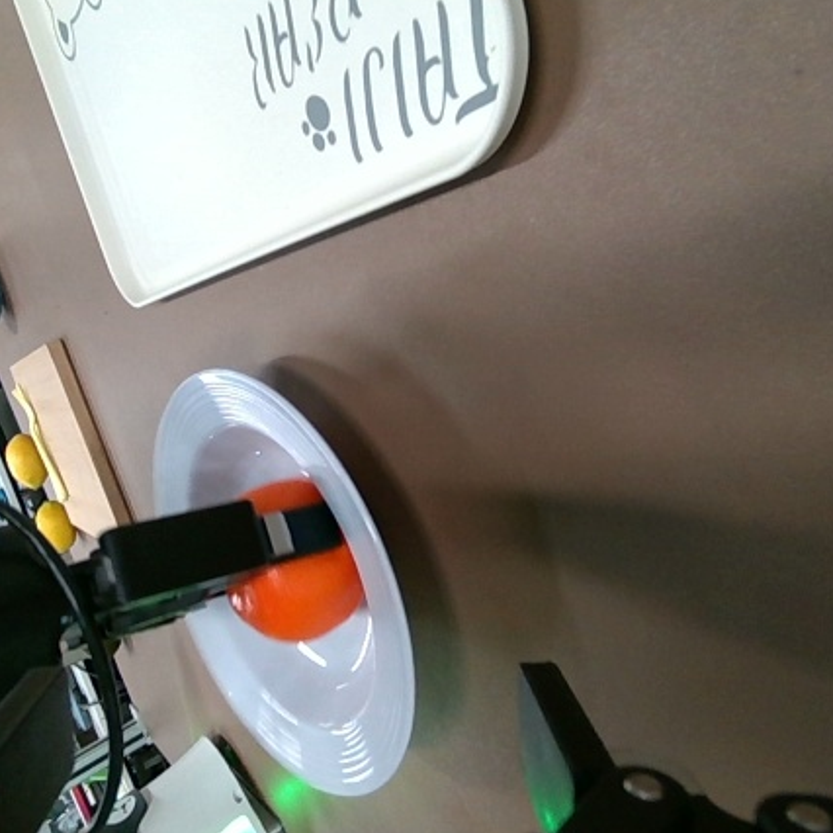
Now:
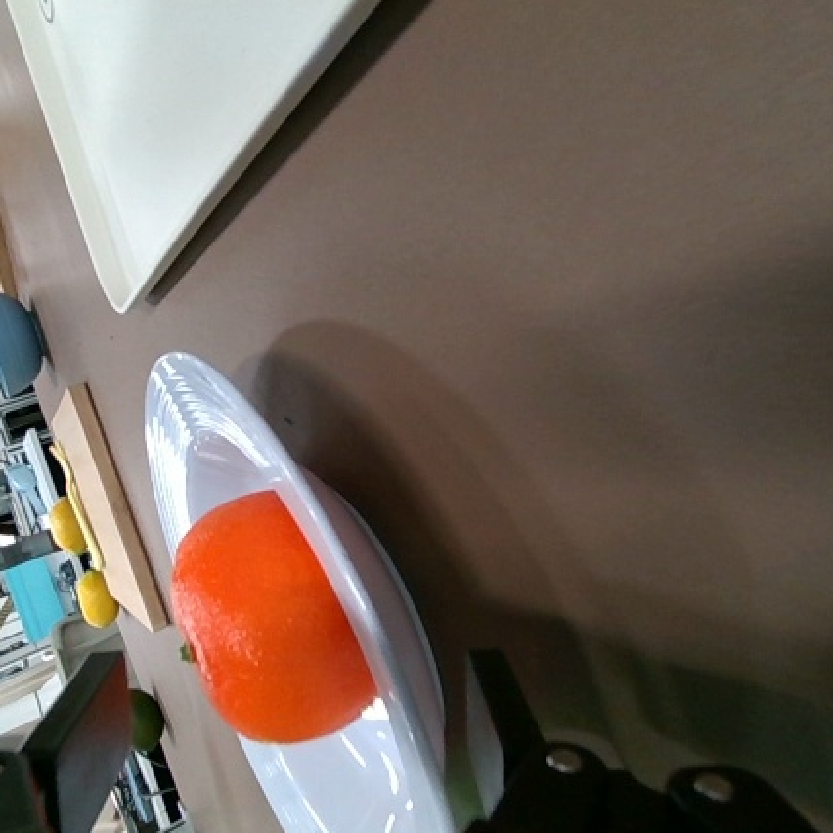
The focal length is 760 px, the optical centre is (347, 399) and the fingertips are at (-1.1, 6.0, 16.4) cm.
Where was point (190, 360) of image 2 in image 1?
[242, 379]
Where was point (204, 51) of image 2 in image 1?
[243, 158]
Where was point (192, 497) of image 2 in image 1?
[205, 463]
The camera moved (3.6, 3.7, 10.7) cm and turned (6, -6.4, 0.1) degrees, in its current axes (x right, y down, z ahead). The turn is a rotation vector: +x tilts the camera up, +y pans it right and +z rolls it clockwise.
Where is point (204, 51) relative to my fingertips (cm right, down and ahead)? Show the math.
Match in image 1: (243, 158)
Lens distortion: small
Without the rotation = (243, 158) rotated by (-6, 6.4, -0.1) degrees = (330, 245)
Disparity in y = 245 − 51 = 194 px
Pixels from centre = 245 − 399 = -154 px
Depth = (focal length × move down − pixels from centre × move ahead) / disparity = (760 × 3.7 − (-154) × 10.7) / 194 = (2812 − (-1647.8)) / 194 = 4459.8 / 194 = 23.0 cm
Right of the camera = (x − centre x) × depth / focal length = (204 − 347) × 23.0 / 760 = -4.3 cm
Down from the camera = (y − centre y) × depth / focal length = (51 − 399) × 23.0 / 760 = -10.5 cm
Offset = (right, down, depth) − fingertips = (-4.3, -10.5, 23.0) − (-1.1, 6.0, 16.4) = (-3.2, -16.5, 6.6) cm
If I closed now, would that point be between the fingertips? no
